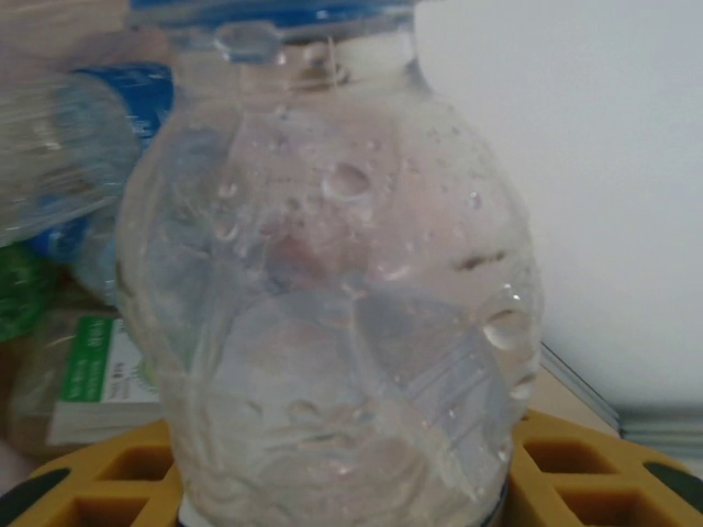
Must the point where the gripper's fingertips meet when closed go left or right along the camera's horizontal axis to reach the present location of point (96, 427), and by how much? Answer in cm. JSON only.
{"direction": "left", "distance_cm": 12.0}

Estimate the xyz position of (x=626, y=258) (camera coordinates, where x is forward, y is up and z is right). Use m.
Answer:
(0.640, 0.003, 0.422)

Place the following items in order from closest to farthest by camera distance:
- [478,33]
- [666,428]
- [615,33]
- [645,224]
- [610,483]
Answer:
[610,483] < [615,33] < [478,33] < [645,224] < [666,428]

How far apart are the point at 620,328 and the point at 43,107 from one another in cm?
86.5

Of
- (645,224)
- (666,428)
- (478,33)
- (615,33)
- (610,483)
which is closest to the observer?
(610,483)

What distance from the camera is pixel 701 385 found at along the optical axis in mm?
786

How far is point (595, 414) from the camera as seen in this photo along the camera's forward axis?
0.835 meters

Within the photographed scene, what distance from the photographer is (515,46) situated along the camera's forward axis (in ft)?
1.594

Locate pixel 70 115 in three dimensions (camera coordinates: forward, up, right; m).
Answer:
(0.185, 0.063, -0.121)

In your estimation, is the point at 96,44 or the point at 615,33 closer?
the point at 96,44

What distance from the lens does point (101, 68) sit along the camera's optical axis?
20.3cm

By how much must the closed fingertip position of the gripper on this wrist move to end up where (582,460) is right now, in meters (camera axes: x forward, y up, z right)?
(-0.028, 0.003, 0.036)

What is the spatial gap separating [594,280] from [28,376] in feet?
2.446

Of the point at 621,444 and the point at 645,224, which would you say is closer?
the point at 621,444

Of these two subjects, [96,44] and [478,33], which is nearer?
[96,44]

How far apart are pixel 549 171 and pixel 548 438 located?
59.0 centimetres

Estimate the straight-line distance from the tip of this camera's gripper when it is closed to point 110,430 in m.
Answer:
0.164

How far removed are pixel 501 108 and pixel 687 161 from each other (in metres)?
0.225

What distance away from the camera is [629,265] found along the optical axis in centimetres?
64.6

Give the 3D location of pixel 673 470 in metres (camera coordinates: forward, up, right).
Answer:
(0.061, -0.030, 0.047)

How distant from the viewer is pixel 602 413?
2.819 ft

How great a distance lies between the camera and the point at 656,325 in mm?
718

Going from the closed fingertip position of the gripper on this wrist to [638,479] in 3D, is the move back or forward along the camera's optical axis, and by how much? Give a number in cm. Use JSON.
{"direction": "back", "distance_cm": 3.5}

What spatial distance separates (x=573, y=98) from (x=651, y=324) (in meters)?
0.447

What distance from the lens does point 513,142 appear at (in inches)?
22.59

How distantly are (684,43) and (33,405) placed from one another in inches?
23.83

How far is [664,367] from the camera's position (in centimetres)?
78.6
